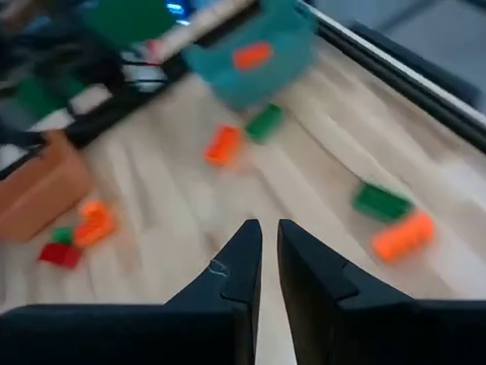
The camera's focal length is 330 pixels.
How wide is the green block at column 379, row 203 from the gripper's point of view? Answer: 3.6 centimeters
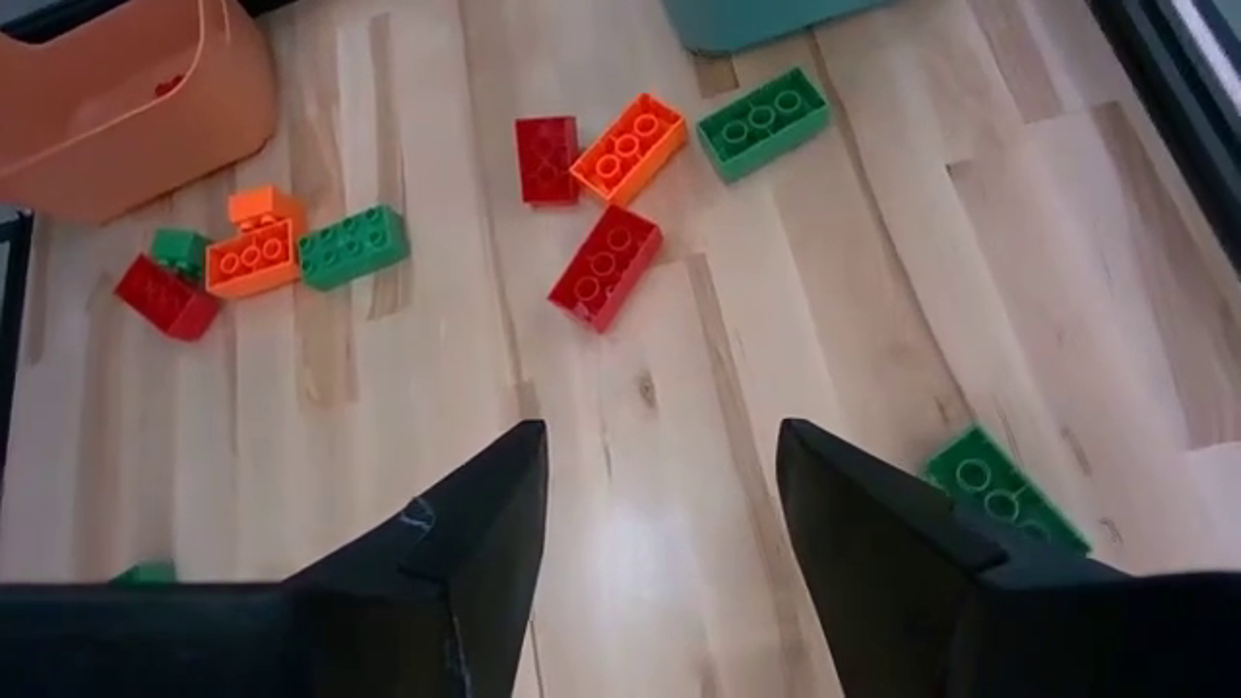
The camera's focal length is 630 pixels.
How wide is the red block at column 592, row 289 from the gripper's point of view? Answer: 3.5 centimeters
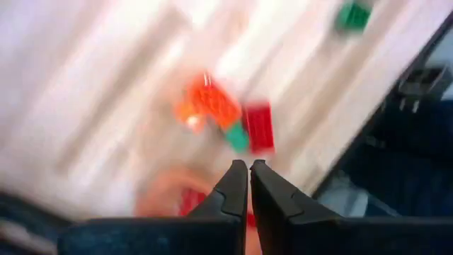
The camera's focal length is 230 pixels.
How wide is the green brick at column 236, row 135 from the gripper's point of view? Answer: 2.2 centimeters
